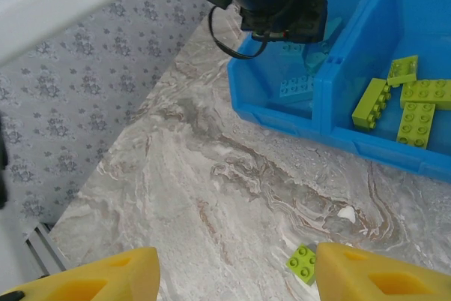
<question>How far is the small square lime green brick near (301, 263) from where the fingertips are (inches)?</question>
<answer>Right now, the small square lime green brick near (301, 263) is 10.4in from the gripper tips.</answer>
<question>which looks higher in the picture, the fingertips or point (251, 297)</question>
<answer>The fingertips are higher in the picture.</answer>
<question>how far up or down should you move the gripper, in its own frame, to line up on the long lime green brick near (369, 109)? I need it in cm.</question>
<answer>For the arm to point straight at the long lime green brick near (369, 109), its up/down shift in gripper coordinates is 4.0cm down.</answer>
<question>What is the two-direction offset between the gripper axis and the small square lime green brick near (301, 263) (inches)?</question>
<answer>The alignment correction needed for the small square lime green brick near (301, 263) in the gripper frame is 3.0in right and 7.3in down.</answer>
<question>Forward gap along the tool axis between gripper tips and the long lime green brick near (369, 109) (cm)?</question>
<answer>The along-axis distance from the fingertips to the long lime green brick near (369, 109) works out to 28.0cm.</answer>
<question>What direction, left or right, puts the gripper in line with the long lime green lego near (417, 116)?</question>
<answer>The long lime green lego near (417, 116) is positioned to the gripper's right.</answer>
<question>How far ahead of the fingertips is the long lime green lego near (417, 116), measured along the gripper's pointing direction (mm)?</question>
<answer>To be level with the long lime green lego near (417, 116), the gripper must still advance 255mm.</answer>
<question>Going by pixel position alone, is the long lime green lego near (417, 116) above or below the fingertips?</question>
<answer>The long lime green lego near (417, 116) appears above the fingertips in the 2D image.</answer>
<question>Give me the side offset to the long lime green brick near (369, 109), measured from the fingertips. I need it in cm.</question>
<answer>Measured left/right from the fingertips, the long lime green brick near (369, 109) sits 17.1cm right.</answer>
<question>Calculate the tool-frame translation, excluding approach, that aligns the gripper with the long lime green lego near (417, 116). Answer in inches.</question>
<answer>The in-plane displacement from the gripper axis to the long lime green lego near (417, 116) amounts to 8.6in right and 1.6in down.</answer>
